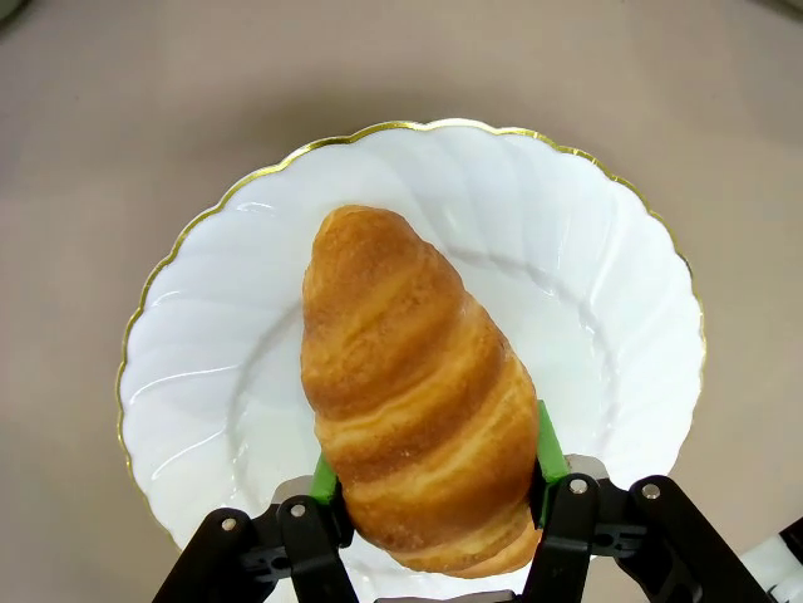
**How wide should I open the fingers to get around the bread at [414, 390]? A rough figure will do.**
2 inches.

